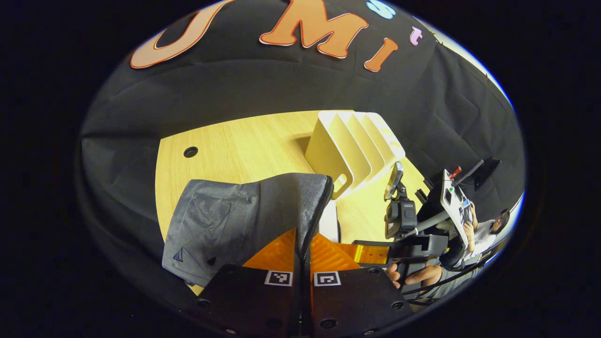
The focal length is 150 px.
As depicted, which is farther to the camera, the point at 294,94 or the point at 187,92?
the point at 294,94

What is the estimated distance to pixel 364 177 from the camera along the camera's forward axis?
0.408m

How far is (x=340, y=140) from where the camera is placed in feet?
1.473

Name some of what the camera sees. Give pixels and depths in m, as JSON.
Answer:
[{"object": "cream bookshelf", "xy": [352, 145], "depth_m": 0.416}, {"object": "wooden bench", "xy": [243, 141], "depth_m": 0.514}]

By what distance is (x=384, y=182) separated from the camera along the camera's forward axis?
1.839ft

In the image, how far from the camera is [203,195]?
32.2 cm

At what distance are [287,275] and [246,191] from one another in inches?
12.40

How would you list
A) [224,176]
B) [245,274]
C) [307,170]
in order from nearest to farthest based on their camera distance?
[245,274] → [224,176] → [307,170]

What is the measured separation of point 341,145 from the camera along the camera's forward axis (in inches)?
17.79

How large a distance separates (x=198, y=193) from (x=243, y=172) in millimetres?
155

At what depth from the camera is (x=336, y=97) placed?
0.688m

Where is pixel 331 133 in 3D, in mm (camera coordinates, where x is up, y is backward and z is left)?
(143, -469, -107)

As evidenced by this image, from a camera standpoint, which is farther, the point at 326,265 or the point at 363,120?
the point at 363,120

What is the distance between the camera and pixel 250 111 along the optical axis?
0.561m

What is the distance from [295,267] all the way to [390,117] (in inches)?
50.74

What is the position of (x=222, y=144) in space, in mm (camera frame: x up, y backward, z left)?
(110, -480, 274)

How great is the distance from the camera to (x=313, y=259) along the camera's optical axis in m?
0.087

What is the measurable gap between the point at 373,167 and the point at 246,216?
0.413m
